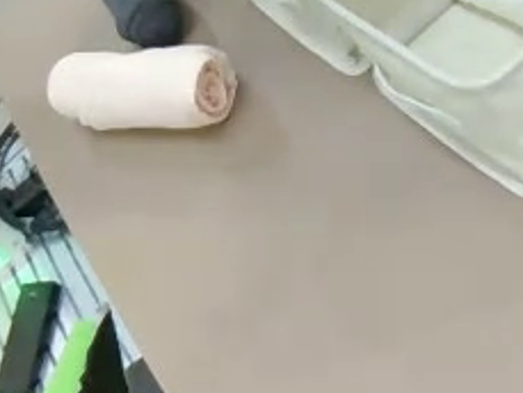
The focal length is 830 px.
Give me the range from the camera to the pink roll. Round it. 0.78 m.
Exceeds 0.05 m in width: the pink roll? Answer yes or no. Yes.
